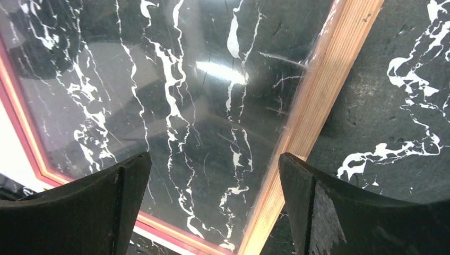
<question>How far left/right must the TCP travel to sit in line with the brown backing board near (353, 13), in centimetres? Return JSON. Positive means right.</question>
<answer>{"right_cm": 7.5}</answer>
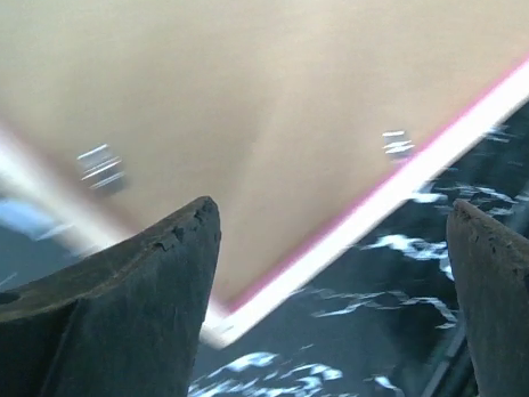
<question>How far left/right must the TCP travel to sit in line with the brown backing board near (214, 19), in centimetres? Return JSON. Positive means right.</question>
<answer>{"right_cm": -5.2}</answer>
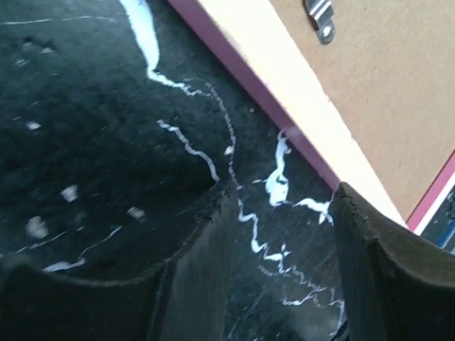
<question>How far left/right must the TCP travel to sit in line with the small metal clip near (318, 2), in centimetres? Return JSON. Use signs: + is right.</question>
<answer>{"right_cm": 1.1}</answer>
